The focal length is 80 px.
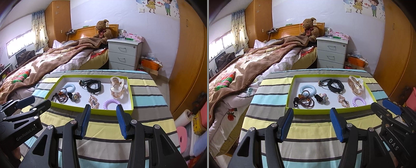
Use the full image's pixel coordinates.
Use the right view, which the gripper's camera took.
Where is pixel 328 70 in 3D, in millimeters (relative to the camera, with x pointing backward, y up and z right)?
(-380, 92, 88)

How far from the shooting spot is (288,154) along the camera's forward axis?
129mm

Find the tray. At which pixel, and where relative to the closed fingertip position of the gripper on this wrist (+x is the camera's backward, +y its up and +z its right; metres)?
(289, 90), offset (-0.107, 0.031, -0.065)

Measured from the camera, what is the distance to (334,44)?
836mm

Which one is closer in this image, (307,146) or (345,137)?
(345,137)

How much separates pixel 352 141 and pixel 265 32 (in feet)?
7.663

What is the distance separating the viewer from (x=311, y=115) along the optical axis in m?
0.209

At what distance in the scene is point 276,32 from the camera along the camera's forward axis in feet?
4.724

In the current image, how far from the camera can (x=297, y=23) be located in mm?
1217

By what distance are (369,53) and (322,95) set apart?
54.42 inches

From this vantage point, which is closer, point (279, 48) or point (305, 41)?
point (279, 48)

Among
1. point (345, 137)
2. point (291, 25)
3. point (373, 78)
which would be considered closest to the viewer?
point (345, 137)

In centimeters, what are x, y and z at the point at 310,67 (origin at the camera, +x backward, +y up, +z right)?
(-121.3, 33.4, -2.0)

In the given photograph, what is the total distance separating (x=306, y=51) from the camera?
0.938 m

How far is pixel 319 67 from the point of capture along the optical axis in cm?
114.6

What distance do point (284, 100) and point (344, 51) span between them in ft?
2.987

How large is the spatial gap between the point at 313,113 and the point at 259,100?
0.653 feet

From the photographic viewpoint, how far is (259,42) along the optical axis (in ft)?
4.356
